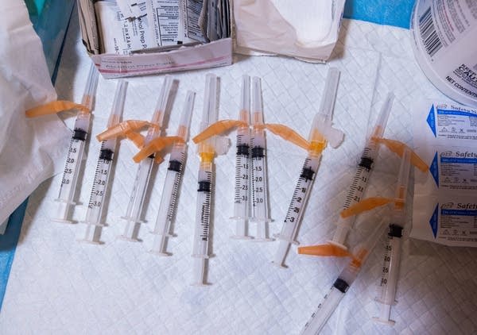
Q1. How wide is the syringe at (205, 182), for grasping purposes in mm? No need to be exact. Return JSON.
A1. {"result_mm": 10}

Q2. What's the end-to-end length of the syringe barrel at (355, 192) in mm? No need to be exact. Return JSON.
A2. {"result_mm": 80}

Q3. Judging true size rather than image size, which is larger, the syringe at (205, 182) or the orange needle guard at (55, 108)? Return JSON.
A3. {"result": "syringe"}

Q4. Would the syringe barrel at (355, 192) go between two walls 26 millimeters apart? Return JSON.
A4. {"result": true}

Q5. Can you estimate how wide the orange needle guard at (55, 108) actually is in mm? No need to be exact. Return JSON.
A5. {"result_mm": 9}

